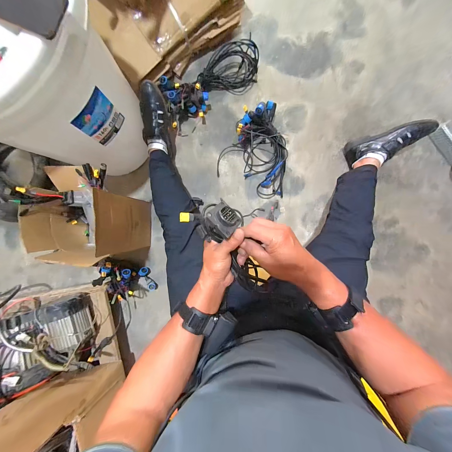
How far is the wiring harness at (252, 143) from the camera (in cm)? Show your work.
Edge pixels: (261, 101), (262, 198)
Actual size: about 38.8 cm
Size in the image = sqrt((262 - 261)^2 + (198 - 101)^2) = 97 px
Focal length: about 190 px
Depth = focal length * actual size / size in the image = 190 * 38.8 / 97 = 76.0 cm
